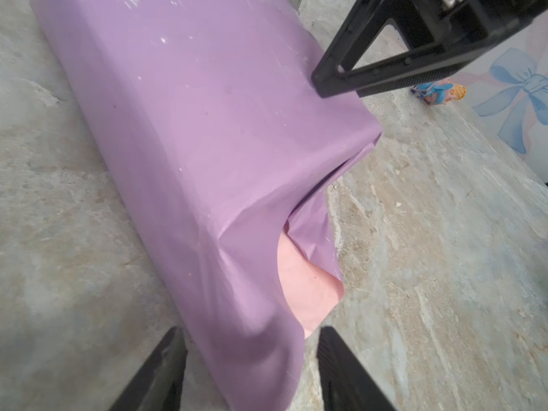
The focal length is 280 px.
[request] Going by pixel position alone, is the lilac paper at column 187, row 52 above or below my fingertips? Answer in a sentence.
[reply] The lilac paper at column 187, row 52 appears above the fingertips in the photo.
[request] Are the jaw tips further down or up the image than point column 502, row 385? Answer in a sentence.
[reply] The jaw tips are further up in the image.
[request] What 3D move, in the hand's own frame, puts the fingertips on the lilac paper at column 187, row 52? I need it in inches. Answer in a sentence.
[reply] To touch the lilac paper at column 187, row 52, the robot must shift its gripper 1.2 inches left, 3.1 inches up and 3.1 inches forward.
